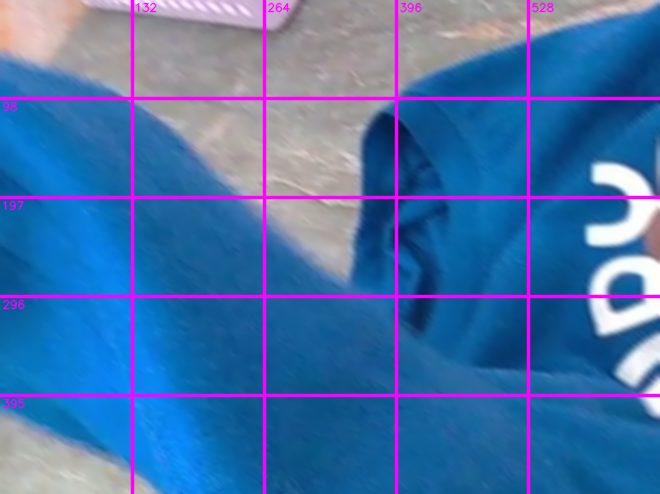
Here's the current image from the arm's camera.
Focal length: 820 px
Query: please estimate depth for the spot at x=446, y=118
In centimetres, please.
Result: 33.1 centimetres
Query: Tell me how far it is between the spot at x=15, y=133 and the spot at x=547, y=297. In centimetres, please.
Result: 22.5 centimetres
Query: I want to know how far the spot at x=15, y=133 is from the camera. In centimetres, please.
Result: 8.3 centimetres
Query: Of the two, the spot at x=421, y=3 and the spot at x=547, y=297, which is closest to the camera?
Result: The spot at x=547, y=297
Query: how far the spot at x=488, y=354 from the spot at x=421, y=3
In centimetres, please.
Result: 22.2 centimetres
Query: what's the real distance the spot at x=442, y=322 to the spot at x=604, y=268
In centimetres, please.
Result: 6.0 centimetres
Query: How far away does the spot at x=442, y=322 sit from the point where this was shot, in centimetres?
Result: 30.3 centimetres
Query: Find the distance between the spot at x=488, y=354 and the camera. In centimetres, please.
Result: 28.2 centimetres
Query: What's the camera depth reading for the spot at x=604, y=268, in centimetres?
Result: 28.0 centimetres
